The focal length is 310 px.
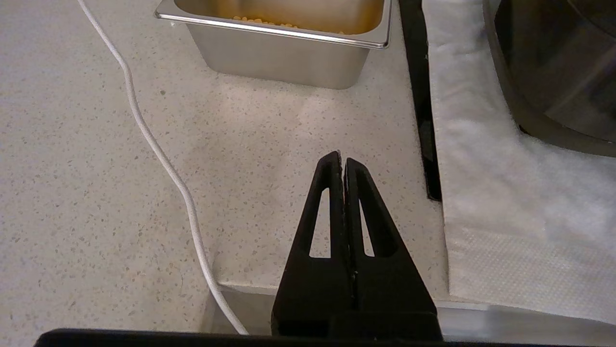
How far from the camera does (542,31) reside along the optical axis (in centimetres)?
29.0

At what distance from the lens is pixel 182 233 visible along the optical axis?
29.3 cm

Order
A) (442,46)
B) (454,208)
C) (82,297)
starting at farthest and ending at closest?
1. (442,46)
2. (454,208)
3. (82,297)

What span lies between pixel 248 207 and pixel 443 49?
1.209ft

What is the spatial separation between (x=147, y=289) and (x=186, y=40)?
341mm

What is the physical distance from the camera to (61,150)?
334mm

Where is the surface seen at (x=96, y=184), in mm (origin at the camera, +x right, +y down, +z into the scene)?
(-215, 7, 314)

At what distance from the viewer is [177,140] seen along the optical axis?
34.9 cm

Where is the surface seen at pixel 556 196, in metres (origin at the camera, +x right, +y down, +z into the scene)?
(0.267, 0.021, 0.335)

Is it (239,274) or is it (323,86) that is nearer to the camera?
(239,274)

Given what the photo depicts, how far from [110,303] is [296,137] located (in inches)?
9.41

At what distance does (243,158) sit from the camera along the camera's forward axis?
343 mm

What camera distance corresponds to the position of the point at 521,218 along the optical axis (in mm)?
320

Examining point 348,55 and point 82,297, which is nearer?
point 82,297

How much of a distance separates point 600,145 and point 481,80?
0.165m

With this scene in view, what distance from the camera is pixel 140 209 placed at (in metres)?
0.303

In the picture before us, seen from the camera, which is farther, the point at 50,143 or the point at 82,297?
the point at 50,143

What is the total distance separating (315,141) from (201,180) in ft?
0.437

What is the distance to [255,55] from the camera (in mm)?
362

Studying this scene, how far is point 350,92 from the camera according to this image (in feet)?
1.352

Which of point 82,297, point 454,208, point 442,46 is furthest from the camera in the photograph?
point 442,46

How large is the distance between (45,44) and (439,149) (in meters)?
0.533

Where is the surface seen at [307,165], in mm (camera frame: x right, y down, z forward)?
(-2, -14, 345)
